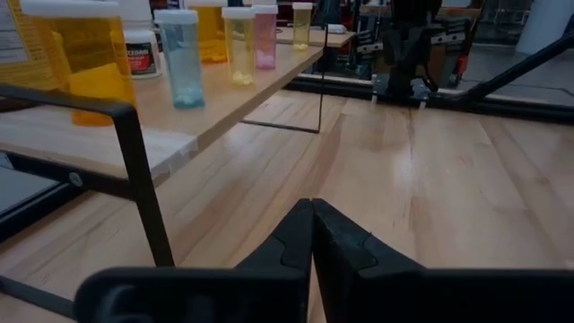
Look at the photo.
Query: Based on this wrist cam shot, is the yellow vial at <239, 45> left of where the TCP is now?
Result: Yes
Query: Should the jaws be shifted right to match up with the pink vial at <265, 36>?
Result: No
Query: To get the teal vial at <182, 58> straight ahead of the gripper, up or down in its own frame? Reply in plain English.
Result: In gripper coordinates, pointing straight at the teal vial at <182, 58> requires the gripper to move up.
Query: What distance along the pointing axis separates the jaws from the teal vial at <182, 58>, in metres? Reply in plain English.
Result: For the fingertips to be even with the teal vial at <182, 58>, the arm must advance 0.109m.
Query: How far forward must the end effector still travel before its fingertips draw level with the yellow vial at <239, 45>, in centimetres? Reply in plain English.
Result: In the gripper's forward direction, the gap from the tips to the yellow vial at <239, 45> measures 16.1cm.
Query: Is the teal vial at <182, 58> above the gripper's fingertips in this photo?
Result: Yes.
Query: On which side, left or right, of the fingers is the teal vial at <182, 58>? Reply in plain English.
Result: The teal vial at <182, 58> is positioned to the gripper's left.
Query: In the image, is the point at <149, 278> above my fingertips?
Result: No.
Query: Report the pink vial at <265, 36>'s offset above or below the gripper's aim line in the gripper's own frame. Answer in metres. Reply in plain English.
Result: The up/down offset of the pink vial at <265, 36> from the tool axis, in the end effector's frame, is 0.078m up.
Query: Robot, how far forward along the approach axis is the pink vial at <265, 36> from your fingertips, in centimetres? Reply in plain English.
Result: The approach depth from the fingertips to the pink vial at <265, 36> is about 23.2cm.
